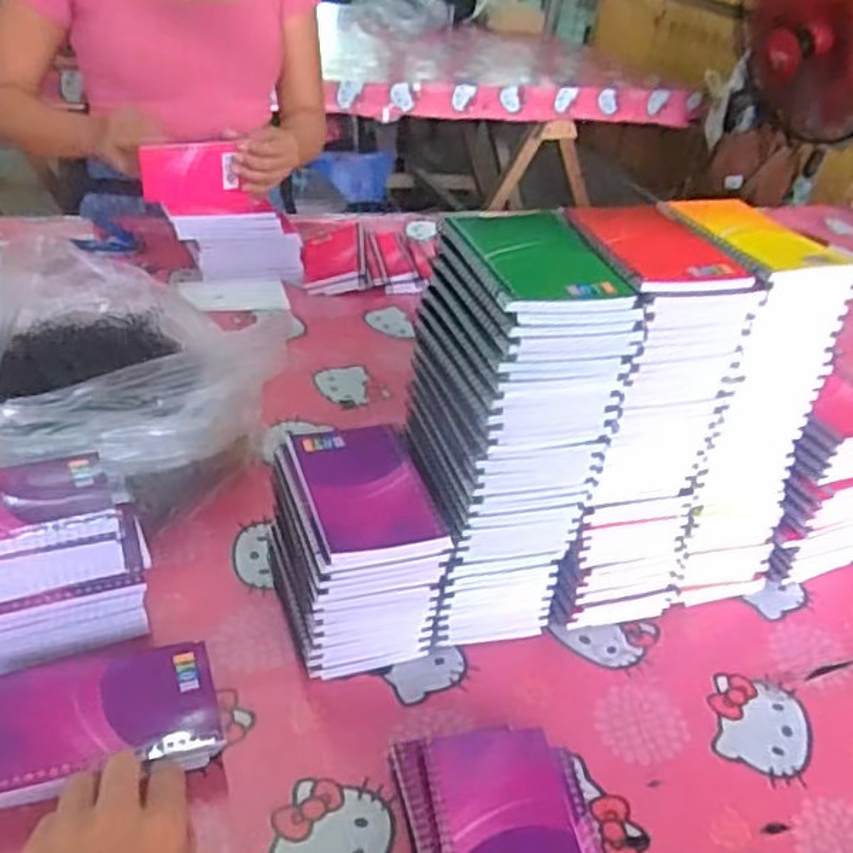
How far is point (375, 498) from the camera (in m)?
0.569
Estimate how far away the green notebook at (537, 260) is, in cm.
52.9
